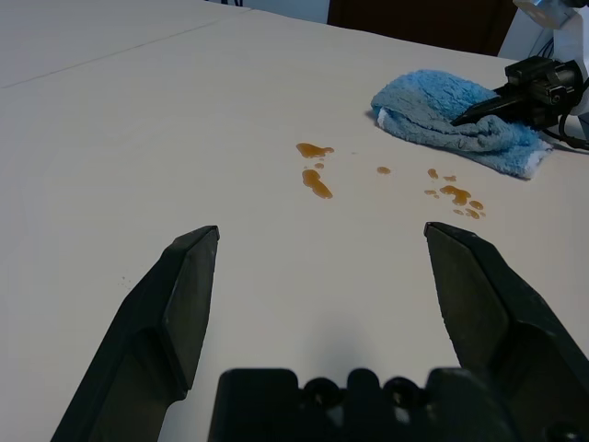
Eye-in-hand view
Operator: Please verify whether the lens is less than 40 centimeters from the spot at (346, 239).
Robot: Yep.
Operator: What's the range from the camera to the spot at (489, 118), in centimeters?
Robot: About 35.9 centimeters from the camera.
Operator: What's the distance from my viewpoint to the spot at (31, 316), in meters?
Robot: Roughly 0.178 meters.
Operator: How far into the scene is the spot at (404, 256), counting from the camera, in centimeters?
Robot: It's roughly 24.4 centimeters from the lens.
